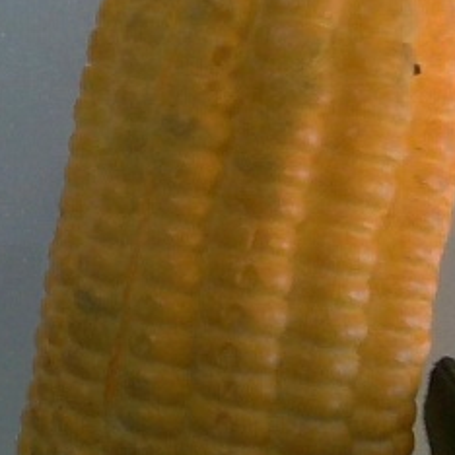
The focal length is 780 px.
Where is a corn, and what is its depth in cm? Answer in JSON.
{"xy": [275, 105], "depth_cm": 7.9}
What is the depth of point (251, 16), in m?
0.081
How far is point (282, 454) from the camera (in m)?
0.080
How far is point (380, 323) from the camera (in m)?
0.082
